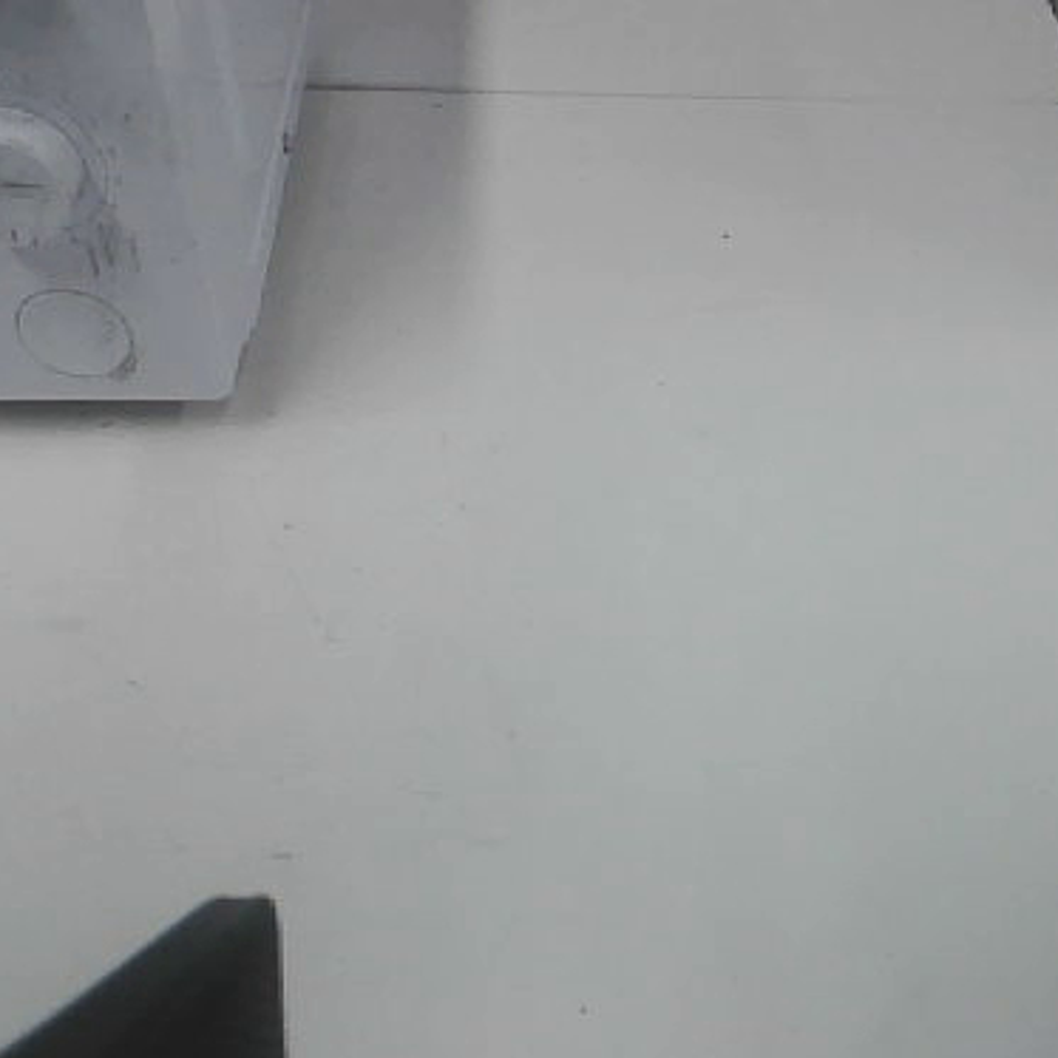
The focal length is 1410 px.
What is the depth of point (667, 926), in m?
0.396
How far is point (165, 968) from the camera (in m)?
0.100
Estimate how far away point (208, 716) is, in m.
0.433
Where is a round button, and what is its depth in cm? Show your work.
Pixel: (72, 333)
Edge pixels: (18, 333), (131, 333)
Apparent span = 131 - 18 = 113 px
Actual span ≈ 3.6 cm
Distance = focal length * actual span / apparent span = 1410 * 3.6 / 113 = 44.9 cm
